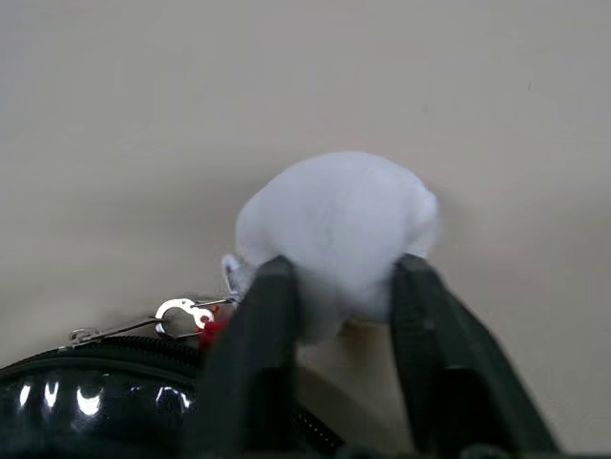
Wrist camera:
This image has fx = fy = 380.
[INFO] 3D distance between point (438,309) and the white zip-pull pompom at (337,234): 2.7 centimeters
[INFO] distance from point (375,262) to point (383,216): 1.1 centimeters
[INFO] point (375,262) distance from viewpoint: 8.2 centimeters
[INFO] estimated depth of point (58,371): 10.3 centimeters
[INFO] farther from viewpoint point (438,309) vs point (364,156): Point (364,156)
[INFO] the white zip-pull pompom at (337,234) distance from lens: 8.5 centimeters
[INFO] point (276,211) z distance from camera: 9.3 centimeters
[INFO] range point (58,371) to point (332,316): 7.9 centimeters
